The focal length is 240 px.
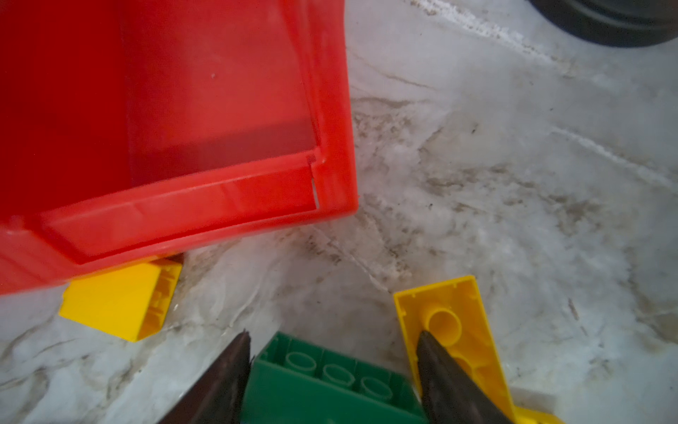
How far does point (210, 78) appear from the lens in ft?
0.422

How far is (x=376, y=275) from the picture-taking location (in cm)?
11.6

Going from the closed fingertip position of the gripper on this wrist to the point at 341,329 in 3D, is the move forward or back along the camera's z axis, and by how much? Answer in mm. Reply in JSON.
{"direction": "forward", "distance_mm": 19}

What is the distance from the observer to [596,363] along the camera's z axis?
0.353ft

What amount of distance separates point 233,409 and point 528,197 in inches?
6.02

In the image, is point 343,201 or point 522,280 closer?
point 343,201

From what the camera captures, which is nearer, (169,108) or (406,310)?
(406,310)

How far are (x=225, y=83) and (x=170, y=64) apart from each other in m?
0.034

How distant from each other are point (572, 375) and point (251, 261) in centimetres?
15.8

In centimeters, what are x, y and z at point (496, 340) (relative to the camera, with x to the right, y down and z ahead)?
(7.6, 5.7, 11.1)

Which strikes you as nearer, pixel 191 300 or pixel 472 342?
pixel 472 342

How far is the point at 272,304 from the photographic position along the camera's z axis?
0.116 m

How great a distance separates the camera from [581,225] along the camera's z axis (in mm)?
116

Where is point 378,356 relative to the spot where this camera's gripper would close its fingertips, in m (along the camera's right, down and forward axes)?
(0.022, 0.014, 0.017)

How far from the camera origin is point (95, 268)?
0.290 ft

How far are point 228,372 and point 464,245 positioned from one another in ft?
0.364

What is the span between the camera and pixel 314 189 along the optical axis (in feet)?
0.279

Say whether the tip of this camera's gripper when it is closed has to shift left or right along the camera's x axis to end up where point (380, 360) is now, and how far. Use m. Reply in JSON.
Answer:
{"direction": "right", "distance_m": 0.023}

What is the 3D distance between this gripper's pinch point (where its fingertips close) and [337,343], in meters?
0.021

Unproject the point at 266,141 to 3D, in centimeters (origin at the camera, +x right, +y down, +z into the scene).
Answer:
(-3.5, -3.3, 12.4)

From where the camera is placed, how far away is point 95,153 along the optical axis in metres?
0.107

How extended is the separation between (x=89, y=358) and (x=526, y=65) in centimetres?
26.7

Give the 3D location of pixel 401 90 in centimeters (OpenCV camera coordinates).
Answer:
(3.7, -6.1, 12.9)

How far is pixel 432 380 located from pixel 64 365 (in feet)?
0.558

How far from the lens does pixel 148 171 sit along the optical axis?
0.123 meters
